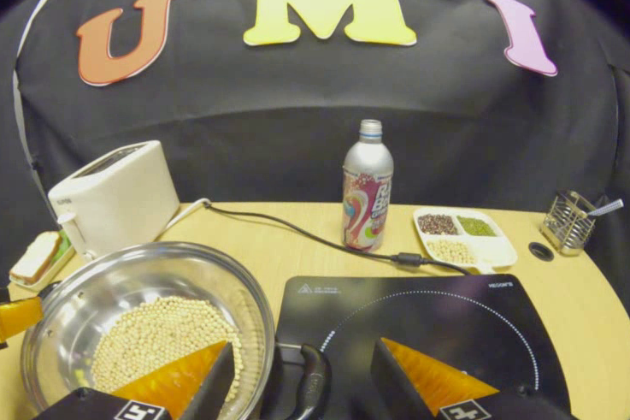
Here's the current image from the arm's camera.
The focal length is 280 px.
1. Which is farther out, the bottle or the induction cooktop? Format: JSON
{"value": "bottle"}
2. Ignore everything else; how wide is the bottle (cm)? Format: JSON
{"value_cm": 6.4}
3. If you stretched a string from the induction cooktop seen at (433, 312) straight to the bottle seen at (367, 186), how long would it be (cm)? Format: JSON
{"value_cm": 19.4}
